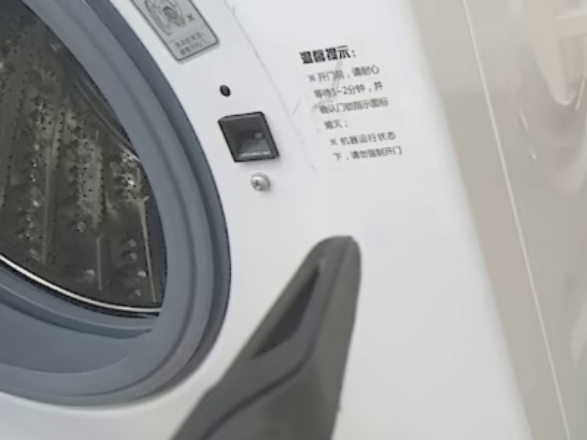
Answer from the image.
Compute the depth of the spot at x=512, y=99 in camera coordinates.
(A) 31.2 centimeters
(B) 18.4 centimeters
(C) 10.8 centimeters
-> A
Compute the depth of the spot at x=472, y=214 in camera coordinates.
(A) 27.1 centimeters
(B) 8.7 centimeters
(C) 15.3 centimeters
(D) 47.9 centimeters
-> A
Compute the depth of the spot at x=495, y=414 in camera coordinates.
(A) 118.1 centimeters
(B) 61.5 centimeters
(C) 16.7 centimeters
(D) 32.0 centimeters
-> D
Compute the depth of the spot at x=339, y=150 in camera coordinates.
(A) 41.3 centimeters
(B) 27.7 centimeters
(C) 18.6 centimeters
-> B
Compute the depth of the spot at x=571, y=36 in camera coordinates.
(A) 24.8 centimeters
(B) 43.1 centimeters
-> B
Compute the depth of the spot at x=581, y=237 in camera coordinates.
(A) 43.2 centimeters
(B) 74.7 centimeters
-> A
